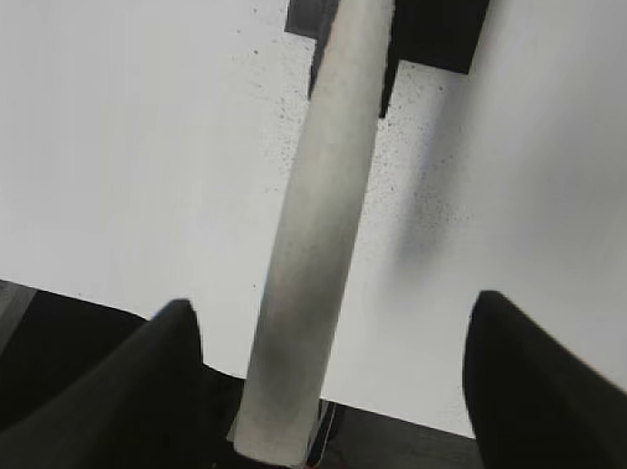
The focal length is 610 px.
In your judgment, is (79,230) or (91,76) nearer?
(91,76)

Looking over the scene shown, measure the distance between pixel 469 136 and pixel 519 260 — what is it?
0.065 meters

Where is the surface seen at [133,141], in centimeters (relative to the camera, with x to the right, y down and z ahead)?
(-8.4, -4.4, 28.9)

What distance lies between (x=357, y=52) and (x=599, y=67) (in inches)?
6.48

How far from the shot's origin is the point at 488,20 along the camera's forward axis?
0.242 m

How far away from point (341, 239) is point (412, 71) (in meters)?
0.143

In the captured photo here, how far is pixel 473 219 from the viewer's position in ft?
0.912

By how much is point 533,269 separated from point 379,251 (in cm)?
7.3

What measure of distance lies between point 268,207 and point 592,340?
0.171 meters

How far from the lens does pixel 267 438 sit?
0.489 ft

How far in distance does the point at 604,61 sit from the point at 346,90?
0.547 feet

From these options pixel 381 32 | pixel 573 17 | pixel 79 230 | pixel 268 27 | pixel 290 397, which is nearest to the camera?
pixel 381 32

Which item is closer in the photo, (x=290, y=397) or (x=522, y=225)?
(x=290, y=397)

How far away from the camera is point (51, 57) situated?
279mm

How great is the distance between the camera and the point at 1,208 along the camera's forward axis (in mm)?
316

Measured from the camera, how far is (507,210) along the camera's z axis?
0.898ft

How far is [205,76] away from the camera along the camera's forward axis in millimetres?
271

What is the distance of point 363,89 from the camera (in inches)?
4.88

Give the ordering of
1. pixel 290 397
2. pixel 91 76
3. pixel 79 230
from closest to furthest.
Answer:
1. pixel 290 397
2. pixel 91 76
3. pixel 79 230

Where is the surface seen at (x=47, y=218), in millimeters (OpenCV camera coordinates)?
(-133, -8, 314)

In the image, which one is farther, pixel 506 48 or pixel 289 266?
pixel 506 48

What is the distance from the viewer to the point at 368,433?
1213 mm

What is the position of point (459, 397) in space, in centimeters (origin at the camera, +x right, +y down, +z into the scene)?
(7.7, 8.6, 32.0)
